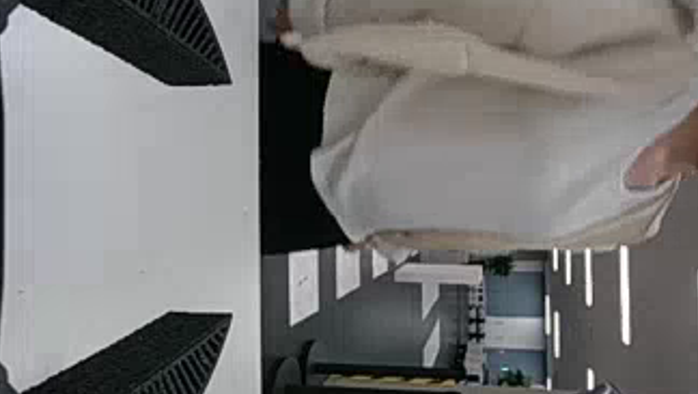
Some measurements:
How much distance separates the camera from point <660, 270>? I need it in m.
4.421 m

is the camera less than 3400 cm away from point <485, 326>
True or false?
true

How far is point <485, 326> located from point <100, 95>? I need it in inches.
579.6 in

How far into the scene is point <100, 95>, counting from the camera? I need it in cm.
40.4 cm

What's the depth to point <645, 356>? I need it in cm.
491.7 cm

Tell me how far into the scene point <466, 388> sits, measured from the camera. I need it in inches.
107.9 in

